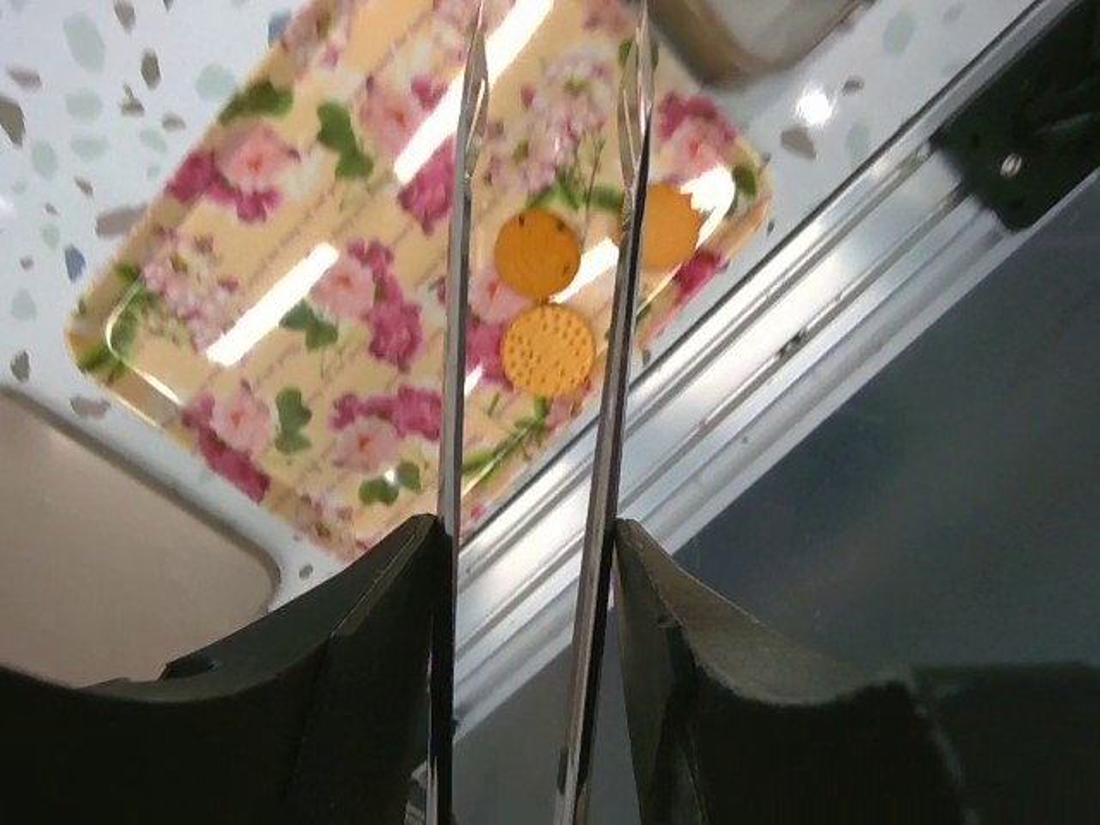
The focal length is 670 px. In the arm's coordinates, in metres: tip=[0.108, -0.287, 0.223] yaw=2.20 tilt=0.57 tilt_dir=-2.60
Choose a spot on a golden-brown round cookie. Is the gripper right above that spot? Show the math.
Golden-brown round cookie: pixel (547, 348)
Going straight down, the gripper lands at: (518, 361)
Gap right in the picture ≈ 0.014 m
Gap up in the picture ≈ 0.007 m
Picture right, in the arm's axes = (cos(yaw), sin(yaw)) = (cos(2.20), sin(2.20)) = (-0.589, 0.808)
Picture up, in the arm's axes = (-sin(yaw), cos(yaw)) = (-0.808, -0.589)
Move = gap right × picture right + gap up × picture up = 0.014 × (-0.589, 0.808) + 0.007 × (-0.808, -0.589) = (-0.014, 0.007) m
Target = tip + move = (0.108, -0.287) + (-0.014, 0.007) = (0.094, -0.280) m
Length of the move = √((-0.014)² + 0.007²) = 0.016 m
Lined up (within 0.02 m)? 0.016 < 0.02, so yes
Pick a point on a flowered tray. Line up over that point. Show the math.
Flowered tray: pixel (265, 317)
Going straight down, the gripper lands at: (518, 361)
Gap right in the picture ≈ -0.126 m
Gap up in the picture ≈ 0.021 m
Picture right, in the arm's axes = (cos(yaw), sin(yaw)) = (cos(2.20), sin(2.20)) = (-0.589, 0.808)
Picture up, in the arm's axes = (-sin(yaw), cos(yaw)) = (-0.808, -0.589)
Move = gap right × picture right + gap up × picture up = -0.126 × (-0.589, 0.808) + 0.021 × (-0.808, -0.589) = (0.057, -0.114) m
Target = tip + move = (0.108, -0.287) + (0.057, -0.114) = (0.165, -0.401) m
Length of the move = √(0.057² + (-0.114)²) = 0.127 m
Lined up to begin with (within 0.02 m)? 0.127 ≥ 0.02, so no
